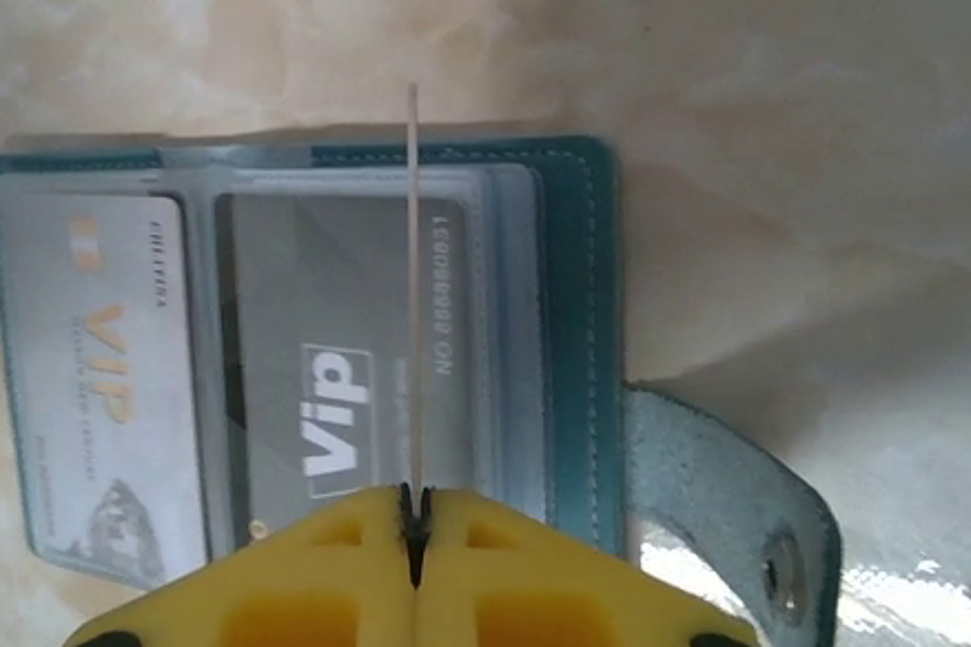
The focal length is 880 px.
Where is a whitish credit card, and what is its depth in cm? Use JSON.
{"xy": [92, 264], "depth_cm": 18.8}
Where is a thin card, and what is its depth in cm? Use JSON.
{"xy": [309, 264], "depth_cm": 15.8}
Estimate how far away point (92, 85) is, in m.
0.200
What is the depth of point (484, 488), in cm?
14.6
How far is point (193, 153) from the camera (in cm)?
18.4
